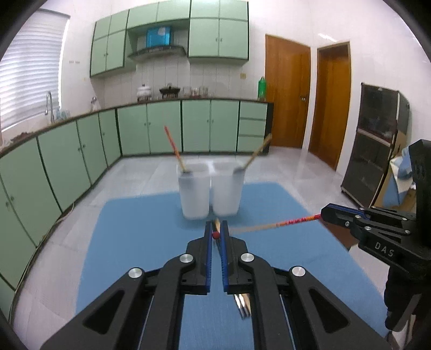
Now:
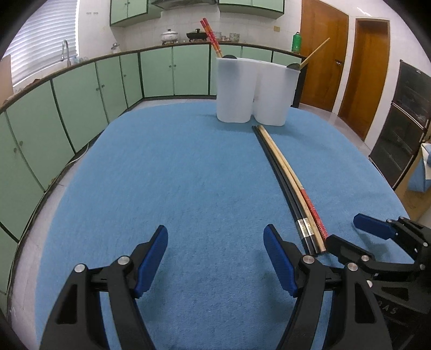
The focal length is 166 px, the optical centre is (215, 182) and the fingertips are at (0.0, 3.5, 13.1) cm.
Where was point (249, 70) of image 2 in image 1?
[203, 182]
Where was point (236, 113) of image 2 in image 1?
[196, 211]
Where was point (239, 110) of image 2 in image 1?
[199, 209]
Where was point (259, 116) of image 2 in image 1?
[216, 209]
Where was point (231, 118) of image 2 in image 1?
[193, 215]
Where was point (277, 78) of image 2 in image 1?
[226, 183]
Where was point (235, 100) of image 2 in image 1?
[195, 203]
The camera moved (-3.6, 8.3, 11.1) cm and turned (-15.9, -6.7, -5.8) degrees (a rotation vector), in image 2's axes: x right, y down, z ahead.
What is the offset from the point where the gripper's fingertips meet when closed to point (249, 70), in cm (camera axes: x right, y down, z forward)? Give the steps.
Match in image 1: (203, 182)
Lens distortion: too large to triangulate
Depth by eye ≈ 21.5 cm
Right of the camera ≈ 5.5 cm
Down from the camera ≈ -17.8 cm
From the fingertips = (right, down, depth) − fingertips = (5.5, -17.8, 21.5) − (0.0, 3.5, 13.1) = (5.5, -21.3, 8.4) cm
Between the fingers? no
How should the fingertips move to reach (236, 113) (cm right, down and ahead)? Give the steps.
Match in image 1: (196, 211)
Lens distortion: too large to triangulate
Depth by eye ≈ 27.6 cm
Right of the camera ≈ 3.7 cm
Down from the camera ≈ -12.4 cm
From the fingertips = (right, down, depth) − fingertips = (3.7, -12.4, 27.6) − (0.0, 3.5, 13.1) = (3.7, -15.9, 14.5) cm
Between the fingers? no
